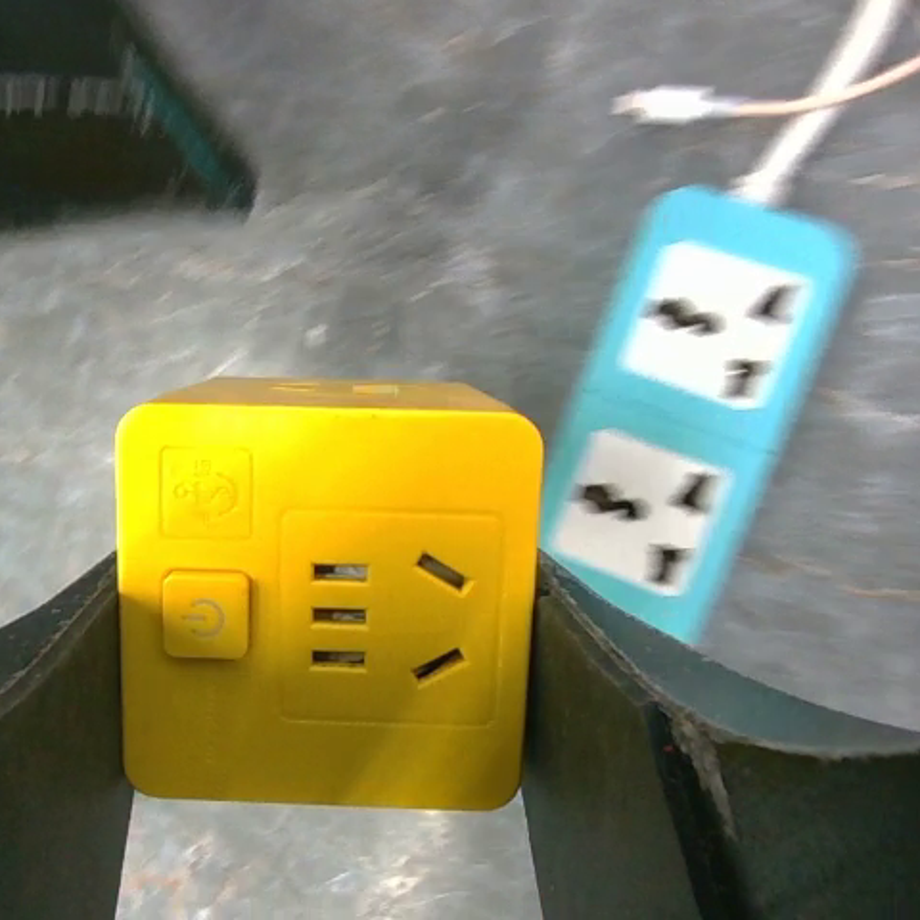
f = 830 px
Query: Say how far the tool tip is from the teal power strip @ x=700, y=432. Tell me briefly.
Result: The teal power strip @ x=700, y=432 is located 4 in from the end effector's fingertips.
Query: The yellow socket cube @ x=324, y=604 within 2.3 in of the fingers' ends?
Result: Yes
